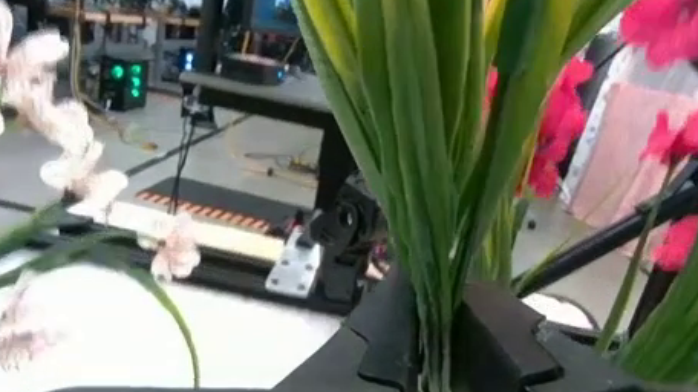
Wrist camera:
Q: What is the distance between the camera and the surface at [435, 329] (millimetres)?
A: 87
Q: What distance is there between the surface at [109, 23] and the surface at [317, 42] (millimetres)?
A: 4486
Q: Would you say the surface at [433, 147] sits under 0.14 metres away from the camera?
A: Yes
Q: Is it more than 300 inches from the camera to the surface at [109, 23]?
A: No
